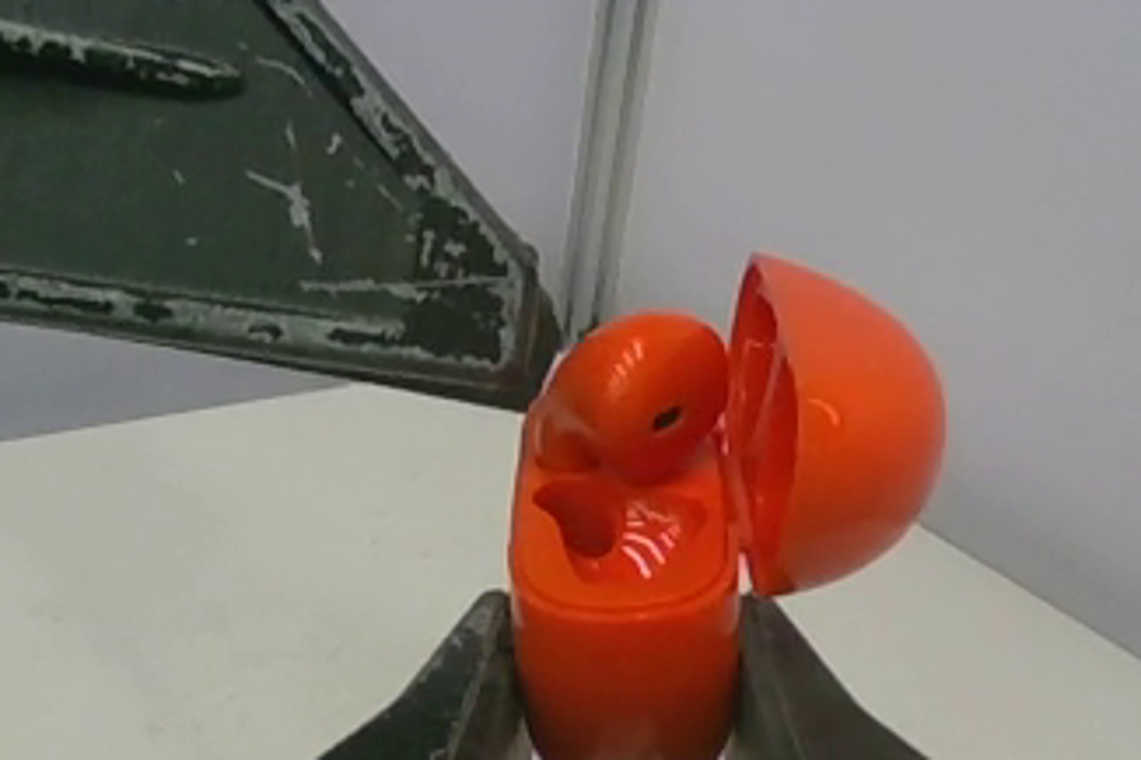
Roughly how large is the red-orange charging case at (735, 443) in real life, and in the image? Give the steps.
Actual size ≈ 4.8 cm
Opposite edges: (525, 698), (858, 296)
Apparent size = √((858 − 525)² + (698 − 296)²) = 522 px
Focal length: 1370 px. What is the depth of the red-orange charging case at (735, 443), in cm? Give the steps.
Depth = focal length × actual size / apparent size = 1370 × 4.8 / 522 = 12.6 cm
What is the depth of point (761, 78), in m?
0.852
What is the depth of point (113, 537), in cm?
64.1
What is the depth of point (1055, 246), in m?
0.713
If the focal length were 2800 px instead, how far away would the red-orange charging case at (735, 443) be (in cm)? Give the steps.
Depth = focal length × actual size / apparent size = 2800 × 4.8 / 522 = 25.7 cm
